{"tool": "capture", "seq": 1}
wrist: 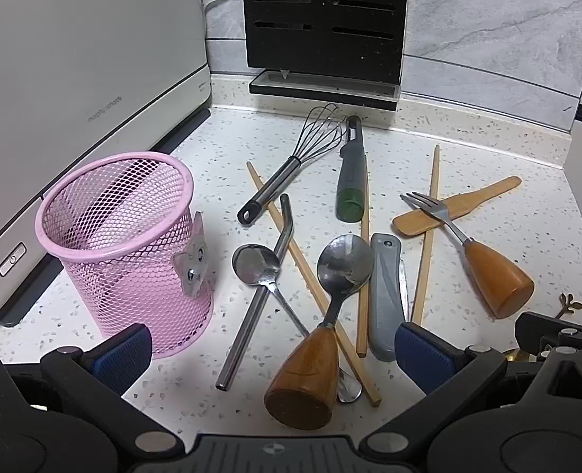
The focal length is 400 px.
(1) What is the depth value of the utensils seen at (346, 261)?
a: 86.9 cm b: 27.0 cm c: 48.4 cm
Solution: b
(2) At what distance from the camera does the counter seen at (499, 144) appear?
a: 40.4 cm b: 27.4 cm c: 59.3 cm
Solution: a
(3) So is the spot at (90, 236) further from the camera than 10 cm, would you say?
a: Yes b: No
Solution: a
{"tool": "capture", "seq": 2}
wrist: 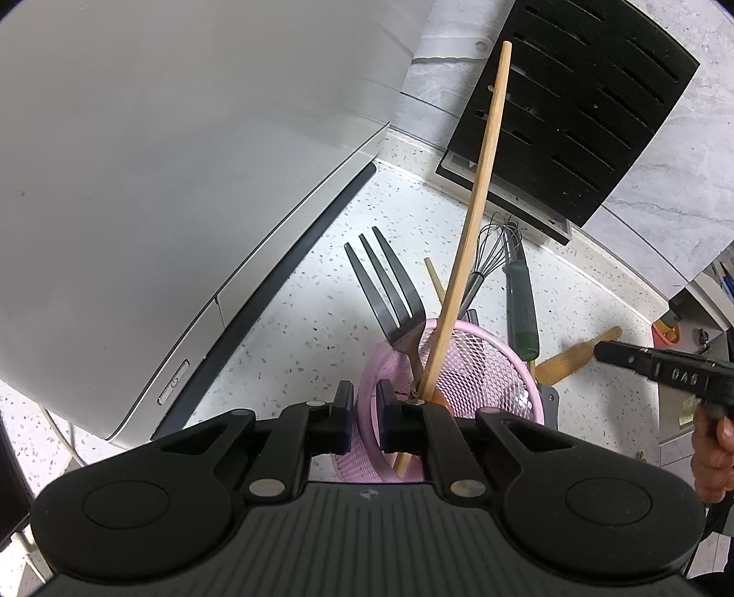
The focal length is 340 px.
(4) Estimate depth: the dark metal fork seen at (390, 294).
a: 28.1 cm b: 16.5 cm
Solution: a
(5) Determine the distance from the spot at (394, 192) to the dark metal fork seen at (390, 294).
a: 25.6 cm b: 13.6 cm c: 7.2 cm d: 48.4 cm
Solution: b
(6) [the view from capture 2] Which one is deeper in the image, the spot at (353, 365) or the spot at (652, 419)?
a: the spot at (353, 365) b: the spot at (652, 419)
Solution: b
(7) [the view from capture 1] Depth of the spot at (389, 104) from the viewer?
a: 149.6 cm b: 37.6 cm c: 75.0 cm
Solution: b
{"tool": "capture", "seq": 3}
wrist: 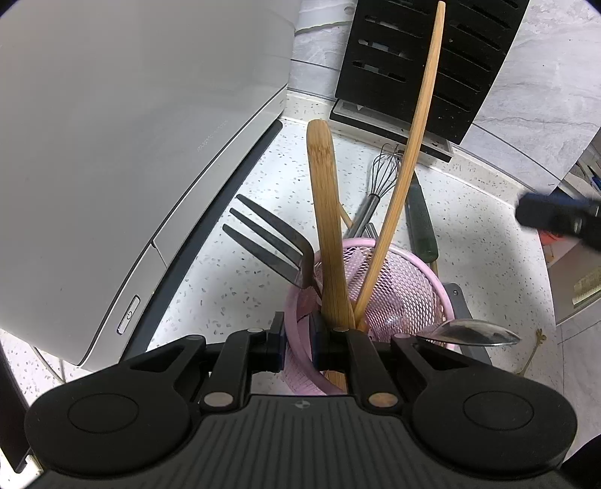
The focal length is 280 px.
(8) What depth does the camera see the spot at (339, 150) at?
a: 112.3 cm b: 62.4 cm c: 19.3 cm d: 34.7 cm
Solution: d
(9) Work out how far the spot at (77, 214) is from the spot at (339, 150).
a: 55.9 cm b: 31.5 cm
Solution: b
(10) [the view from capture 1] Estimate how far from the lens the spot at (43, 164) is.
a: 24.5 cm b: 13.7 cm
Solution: a
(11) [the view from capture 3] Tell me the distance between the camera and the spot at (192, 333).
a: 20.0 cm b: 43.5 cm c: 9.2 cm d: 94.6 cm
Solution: a
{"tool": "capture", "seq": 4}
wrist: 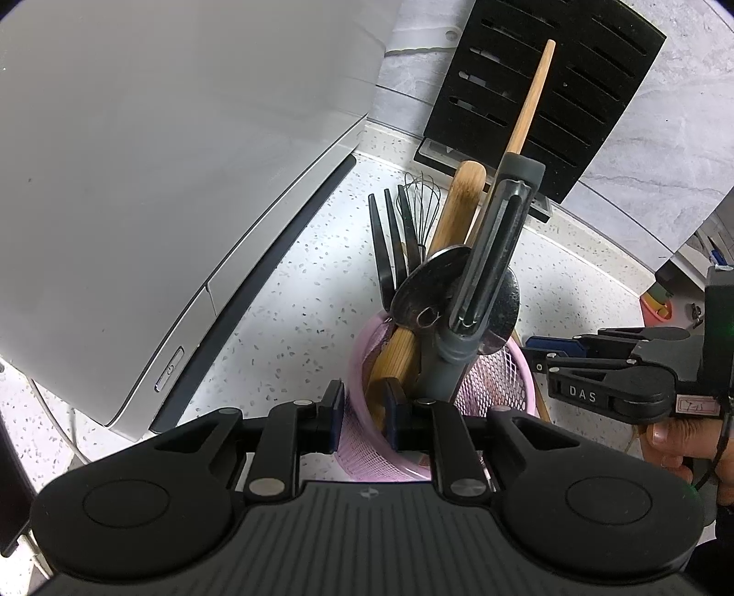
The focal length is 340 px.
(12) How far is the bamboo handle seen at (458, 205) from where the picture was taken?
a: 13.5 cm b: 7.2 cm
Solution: a
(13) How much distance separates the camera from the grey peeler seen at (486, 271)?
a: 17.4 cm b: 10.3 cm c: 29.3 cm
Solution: b
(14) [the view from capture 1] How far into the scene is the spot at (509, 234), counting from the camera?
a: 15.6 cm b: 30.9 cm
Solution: b
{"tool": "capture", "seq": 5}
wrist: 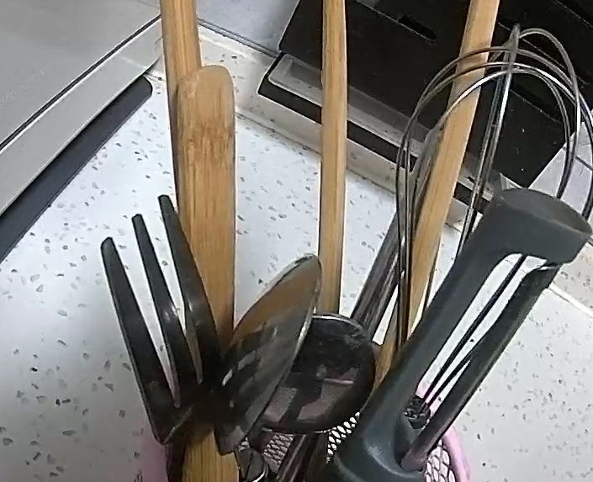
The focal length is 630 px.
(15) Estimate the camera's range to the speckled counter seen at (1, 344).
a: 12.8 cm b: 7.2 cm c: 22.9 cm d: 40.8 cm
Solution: c
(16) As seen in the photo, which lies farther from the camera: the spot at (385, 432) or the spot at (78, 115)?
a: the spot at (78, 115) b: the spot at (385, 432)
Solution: a
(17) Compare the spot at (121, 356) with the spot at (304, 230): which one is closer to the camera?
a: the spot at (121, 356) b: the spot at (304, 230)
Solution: a
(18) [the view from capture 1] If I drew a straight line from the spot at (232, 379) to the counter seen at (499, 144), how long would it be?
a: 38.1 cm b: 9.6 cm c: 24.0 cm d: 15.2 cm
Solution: a
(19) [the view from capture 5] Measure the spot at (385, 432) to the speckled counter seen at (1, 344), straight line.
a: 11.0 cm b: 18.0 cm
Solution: b
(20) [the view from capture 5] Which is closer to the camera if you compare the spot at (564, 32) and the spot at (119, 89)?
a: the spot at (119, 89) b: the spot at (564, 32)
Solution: b
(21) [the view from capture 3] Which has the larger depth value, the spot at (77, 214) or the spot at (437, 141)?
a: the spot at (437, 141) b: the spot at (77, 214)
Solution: a
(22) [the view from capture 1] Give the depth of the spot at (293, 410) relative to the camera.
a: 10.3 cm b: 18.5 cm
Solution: b
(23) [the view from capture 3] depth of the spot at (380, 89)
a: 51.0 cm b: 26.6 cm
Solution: b
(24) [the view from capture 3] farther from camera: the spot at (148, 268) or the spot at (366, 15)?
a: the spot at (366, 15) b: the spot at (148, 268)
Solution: a
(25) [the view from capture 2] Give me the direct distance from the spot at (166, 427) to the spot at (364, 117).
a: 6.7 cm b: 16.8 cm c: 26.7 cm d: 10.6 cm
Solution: c
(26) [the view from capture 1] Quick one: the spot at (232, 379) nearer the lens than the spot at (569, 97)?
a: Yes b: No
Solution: a
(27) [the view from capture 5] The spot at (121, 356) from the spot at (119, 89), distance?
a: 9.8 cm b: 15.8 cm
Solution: b
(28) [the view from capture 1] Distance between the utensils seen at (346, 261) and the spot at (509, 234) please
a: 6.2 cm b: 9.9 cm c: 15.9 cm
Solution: c
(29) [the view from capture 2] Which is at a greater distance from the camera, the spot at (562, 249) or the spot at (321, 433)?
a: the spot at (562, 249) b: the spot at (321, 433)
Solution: a
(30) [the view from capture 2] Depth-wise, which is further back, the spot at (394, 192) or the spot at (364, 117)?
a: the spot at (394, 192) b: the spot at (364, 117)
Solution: a
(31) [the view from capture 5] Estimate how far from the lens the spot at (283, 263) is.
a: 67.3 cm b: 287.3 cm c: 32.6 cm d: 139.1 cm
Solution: c
